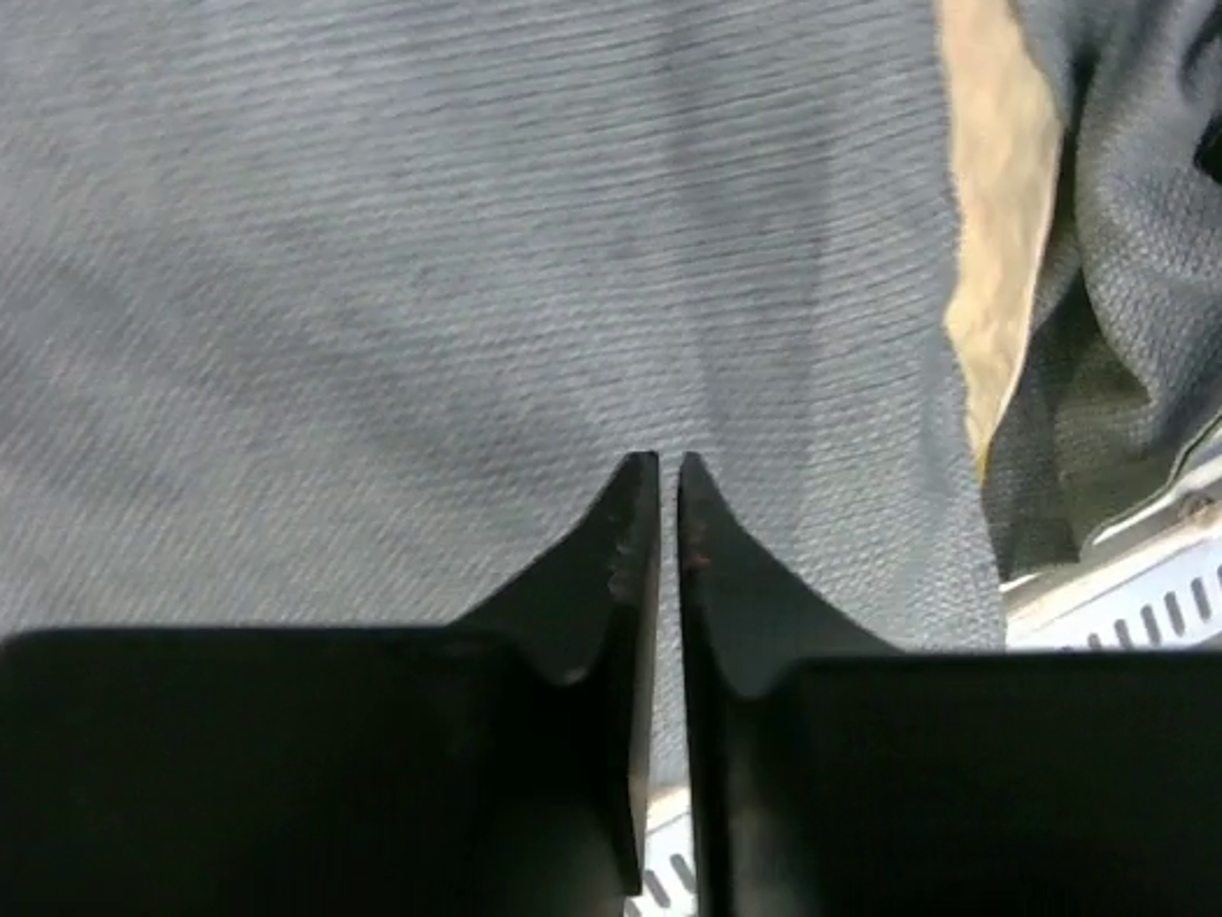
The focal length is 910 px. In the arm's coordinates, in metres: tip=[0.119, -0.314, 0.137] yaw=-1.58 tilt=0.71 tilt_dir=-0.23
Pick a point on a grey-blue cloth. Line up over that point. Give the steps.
Grey-blue cloth: pixel (415, 150)
Going straight down, the gripper lands at: (633, 426)
Offset right in the image ≈ -0.040 m
Offset up in the image ≈ 0.055 m
Image right, in the arm's axes = (cos(yaw), sin(yaw)) = (cos(-1.58), sin(-1.58)) = (-0.009, -1.000)
Image up, in the arm's axes = (-sin(yaw), cos(yaw)) = (1.000, -0.009)
Move = offset right * image right + offset up * image up = -0.040 * (-0.009, -1.000) + 0.055 * (1.000, -0.009) = (0.055, 0.040) m
New position = tip + move = (0.119, -0.314) + (0.055, 0.040) = (0.174, -0.274) m
Length of the move = sqrt(0.055^2 + 0.040^2) = 0.068 m
Lined up before moving (within 0.02 m)? 0.068 >= 0.02, so no
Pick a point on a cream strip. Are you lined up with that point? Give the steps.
Cream strip: pixel (992, 196)
Going straight down, the gripper lands at: (633, 426)
Offset right in the image ≈ 0.077 m
Offset up in the image ≈ 0.045 m
Image right, in the arm's axes = (cos(yaw), sin(yaw)) = (cos(-1.58), sin(-1.58)) = (-0.009, -1.000)
Image up, in the arm's axes = (-sin(yaw), cos(yaw)) = (1.000, -0.009)
Move = offset right * image right + offset up * image up = 0.077 * (-0.009, -1.000) + 0.045 * (1.000, -0.009) = (0.044, -0.077) m
New position = tip + move = (0.119, -0.314) + (0.044, -0.077) = (0.163, -0.391) m
Length of the move = sqrt(0.044^2 + (-0.077)^2) = 0.089 m
Lined up (within 0.02 m)? 0.089 >= 0.02, so no
